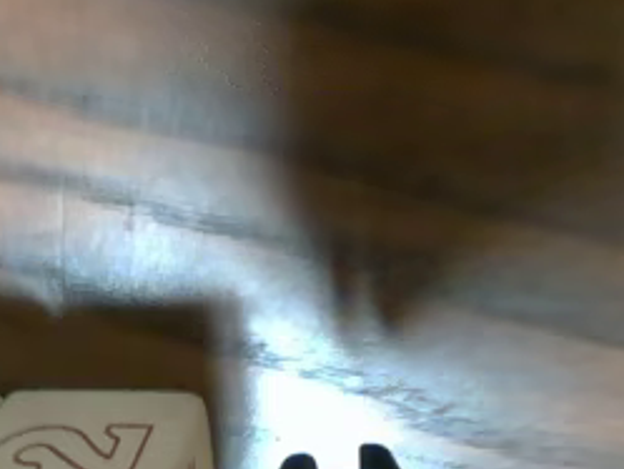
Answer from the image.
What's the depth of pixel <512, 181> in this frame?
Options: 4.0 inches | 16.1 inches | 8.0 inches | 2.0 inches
4.0 inches
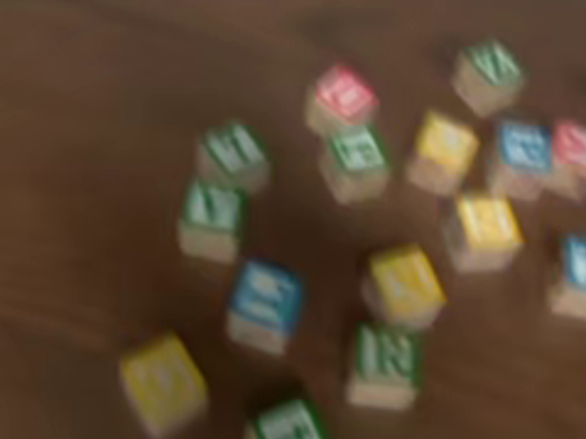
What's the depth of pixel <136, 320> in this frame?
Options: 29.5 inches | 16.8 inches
16.8 inches
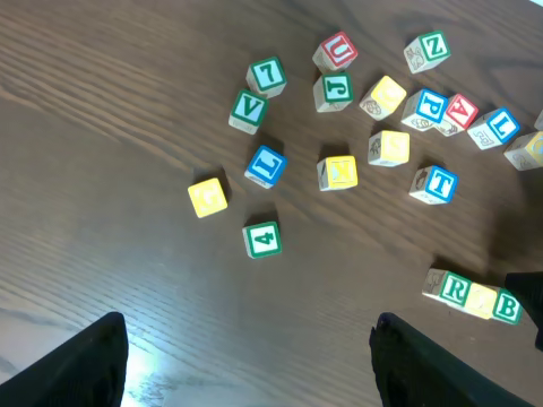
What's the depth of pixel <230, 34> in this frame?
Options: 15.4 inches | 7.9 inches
15.4 inches
